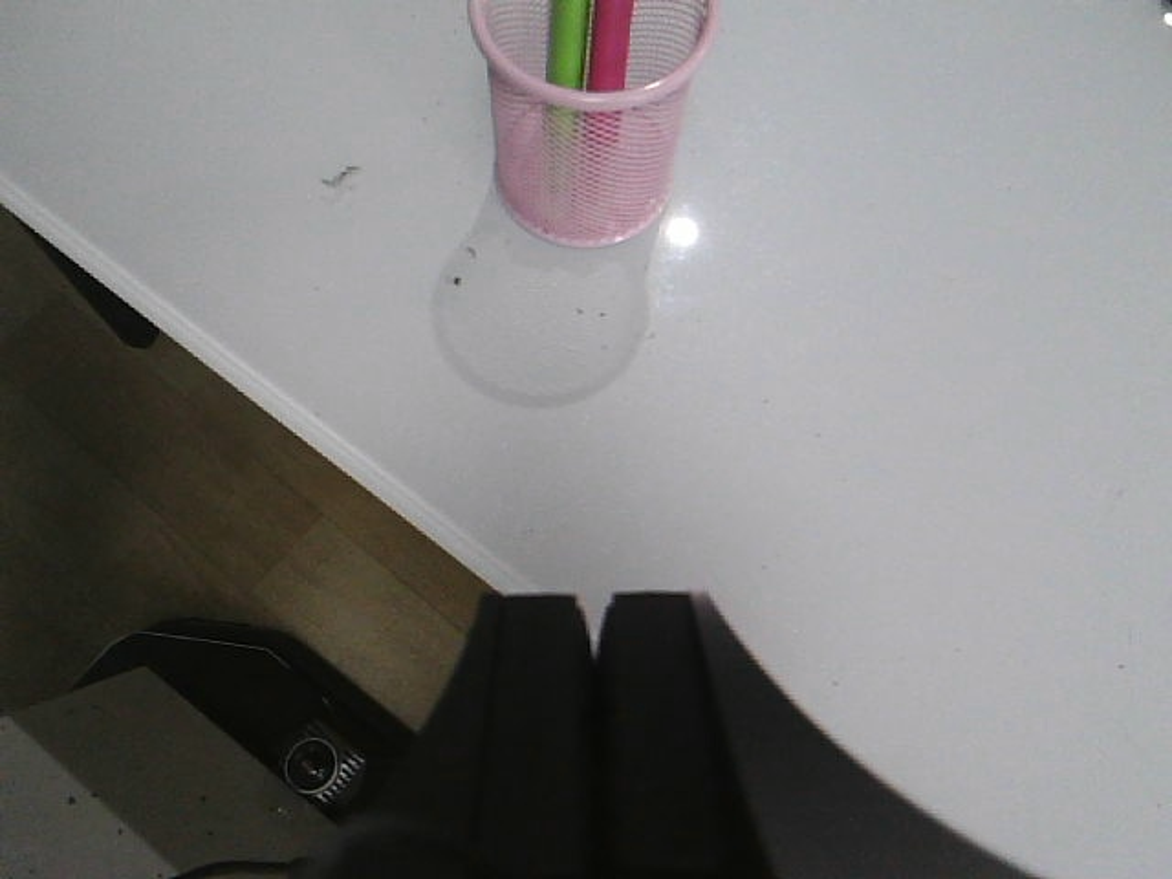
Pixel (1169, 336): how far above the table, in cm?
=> 0.0 cm.
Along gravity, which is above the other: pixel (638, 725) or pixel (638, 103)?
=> Pixel (638, 725).
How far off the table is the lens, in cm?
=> 35.1 cm.
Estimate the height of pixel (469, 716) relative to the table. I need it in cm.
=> 25.8 cm.
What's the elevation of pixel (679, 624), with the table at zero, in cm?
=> 24.2 cm.
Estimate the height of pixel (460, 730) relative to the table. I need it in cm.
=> 25.9 cm.
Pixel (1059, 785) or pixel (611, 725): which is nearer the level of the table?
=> Pixel (1059, 785).
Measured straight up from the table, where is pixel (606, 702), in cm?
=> 25.1 cm.
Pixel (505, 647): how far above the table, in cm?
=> 24.9 cm.
